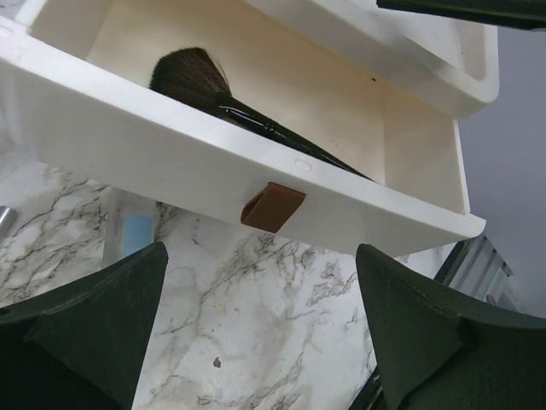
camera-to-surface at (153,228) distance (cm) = 30.9
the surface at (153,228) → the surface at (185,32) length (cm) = 16.9
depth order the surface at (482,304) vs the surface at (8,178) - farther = surface at (8,178)
